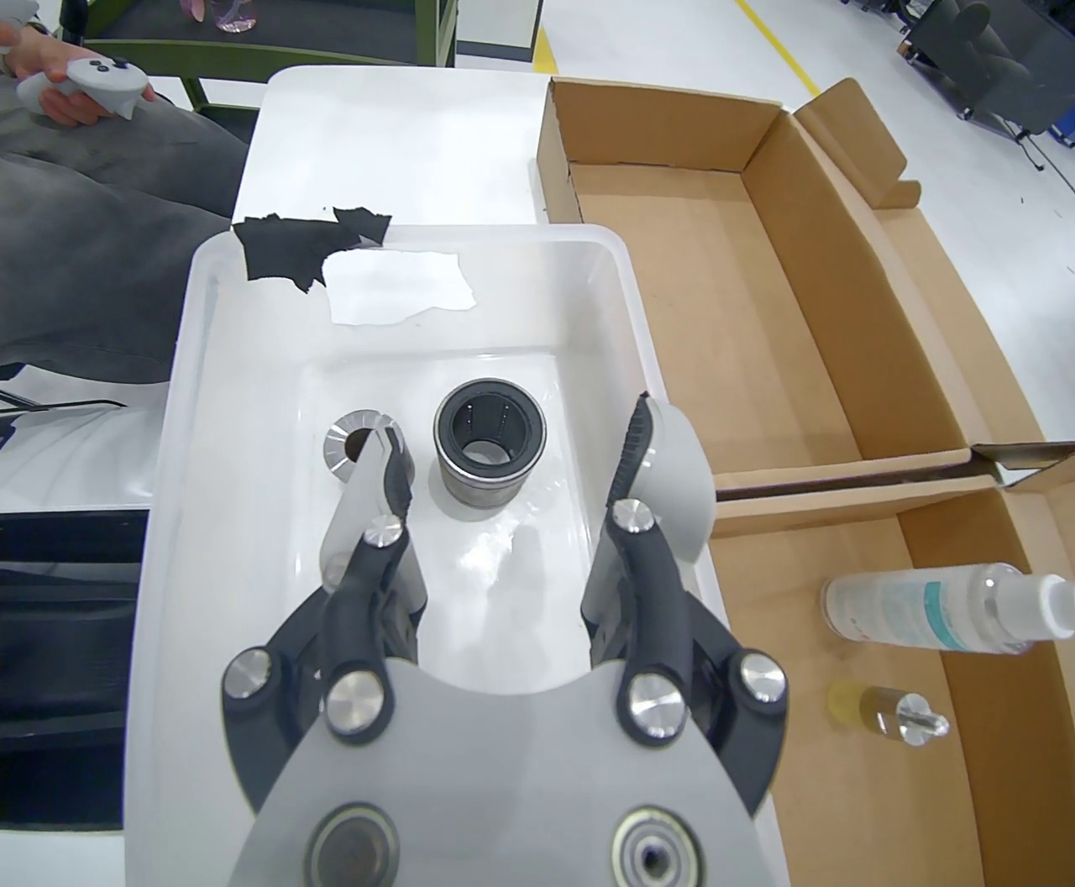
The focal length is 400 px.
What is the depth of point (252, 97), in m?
1.18
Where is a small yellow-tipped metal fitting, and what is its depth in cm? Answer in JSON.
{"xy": [890, 716], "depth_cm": 18.1}
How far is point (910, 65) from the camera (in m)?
2.31
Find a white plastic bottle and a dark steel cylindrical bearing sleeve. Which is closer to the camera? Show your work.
White plastic bottle: pixel (925, 605), depth: about 17.7 cm
Dark steel cylindrical bearing sleeve: pixel (490, 441), depth: about 24.0 cm
Comparison: 17.7 < 24.0
Closer: white plastic bottle
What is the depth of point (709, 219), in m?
0.35
